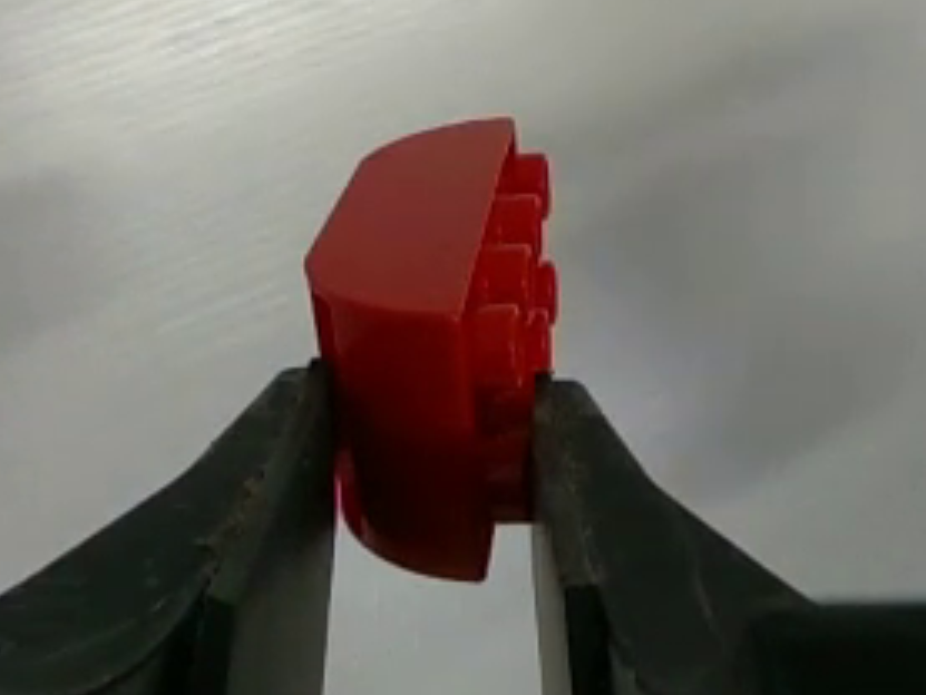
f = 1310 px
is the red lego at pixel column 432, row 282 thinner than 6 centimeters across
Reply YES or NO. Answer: YES
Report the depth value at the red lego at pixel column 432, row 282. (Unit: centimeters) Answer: Its depth is about 13.3 centimeters.
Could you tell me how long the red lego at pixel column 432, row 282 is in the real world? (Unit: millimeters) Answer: Looks like 55 millimeters.
